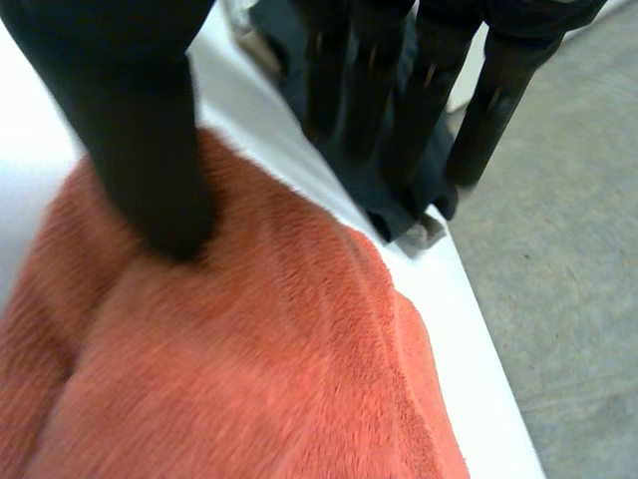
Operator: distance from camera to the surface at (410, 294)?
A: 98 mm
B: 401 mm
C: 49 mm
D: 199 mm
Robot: B: 401 mm
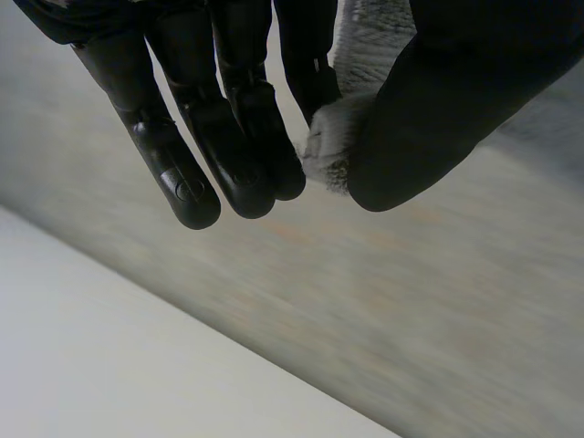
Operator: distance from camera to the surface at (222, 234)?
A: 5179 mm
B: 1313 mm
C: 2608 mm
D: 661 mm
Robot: D: 661 mm
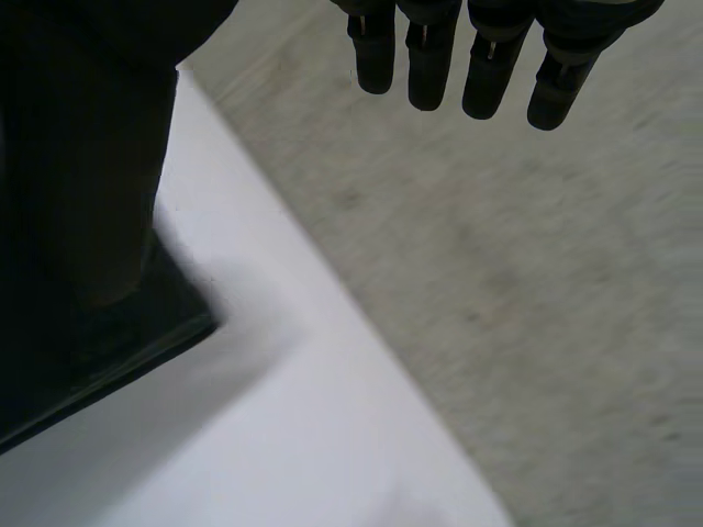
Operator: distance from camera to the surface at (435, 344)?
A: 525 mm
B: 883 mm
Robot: A: 525 mm
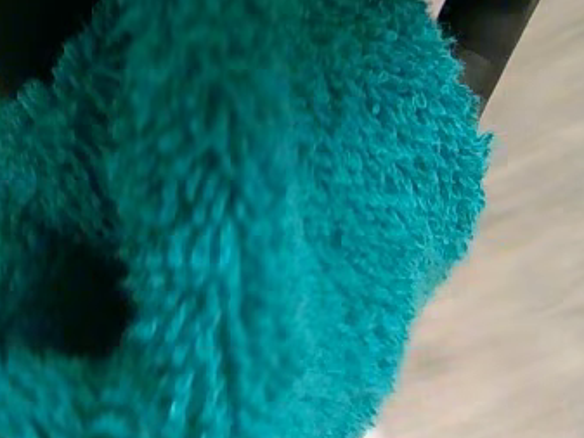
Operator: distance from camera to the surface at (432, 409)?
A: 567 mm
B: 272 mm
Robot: A: 567 mm
